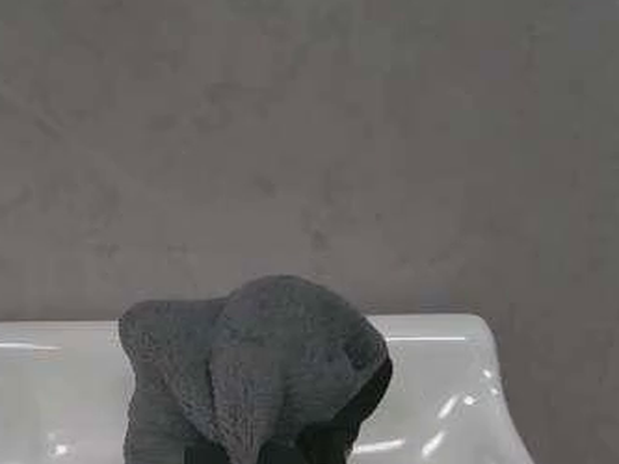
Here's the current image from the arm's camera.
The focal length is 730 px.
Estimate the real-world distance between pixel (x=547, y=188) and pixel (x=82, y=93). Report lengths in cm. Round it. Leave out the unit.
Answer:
22
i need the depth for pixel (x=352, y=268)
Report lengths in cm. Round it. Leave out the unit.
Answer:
36
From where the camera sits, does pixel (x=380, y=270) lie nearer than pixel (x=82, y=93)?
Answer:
no
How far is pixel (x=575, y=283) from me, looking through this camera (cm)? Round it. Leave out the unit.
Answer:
38
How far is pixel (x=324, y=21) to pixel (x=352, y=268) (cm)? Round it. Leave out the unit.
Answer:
12
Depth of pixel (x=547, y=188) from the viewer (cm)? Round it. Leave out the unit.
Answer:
36
